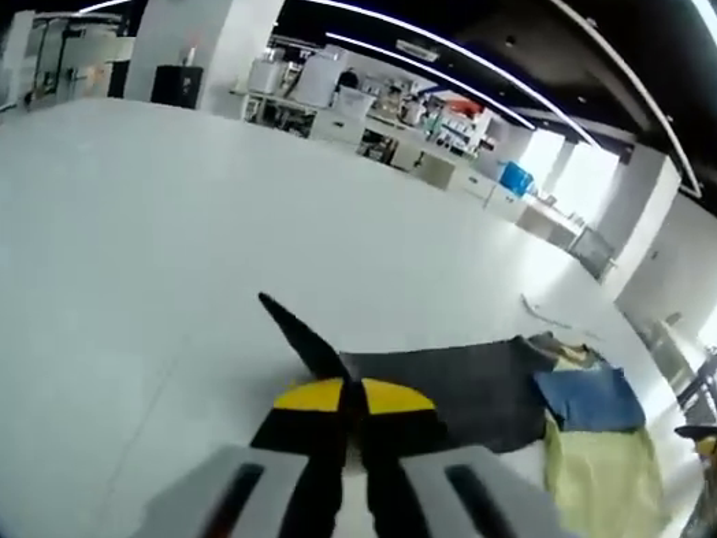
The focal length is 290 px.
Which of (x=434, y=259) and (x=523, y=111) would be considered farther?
(x=523, y=111)

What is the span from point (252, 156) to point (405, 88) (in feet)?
20.350

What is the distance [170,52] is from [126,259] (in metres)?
2.471

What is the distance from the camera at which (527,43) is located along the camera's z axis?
2466 millimetres

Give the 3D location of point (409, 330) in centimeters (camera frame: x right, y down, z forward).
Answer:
(5.5, 6.6, 30.1)

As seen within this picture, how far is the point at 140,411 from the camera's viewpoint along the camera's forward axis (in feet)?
0.430

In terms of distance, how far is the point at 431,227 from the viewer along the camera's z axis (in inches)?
23.16

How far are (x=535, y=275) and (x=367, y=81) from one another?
623.0 centimetres

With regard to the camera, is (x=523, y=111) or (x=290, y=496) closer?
(x=290, y=496)

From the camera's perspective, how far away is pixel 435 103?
522.5 centimetres

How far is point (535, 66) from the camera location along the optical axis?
2.964m

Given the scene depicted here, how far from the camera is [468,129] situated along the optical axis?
17.353 feet

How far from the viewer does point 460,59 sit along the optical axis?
14.093 ft

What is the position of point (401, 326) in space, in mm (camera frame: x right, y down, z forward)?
(46, 61, 302)

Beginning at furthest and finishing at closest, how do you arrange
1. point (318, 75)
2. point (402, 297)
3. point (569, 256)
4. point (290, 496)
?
point (318, 75) > point (569, 256) > point (402, 297) > point (290, 496)

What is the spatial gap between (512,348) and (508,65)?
207.45 inches

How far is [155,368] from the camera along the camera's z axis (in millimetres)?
161
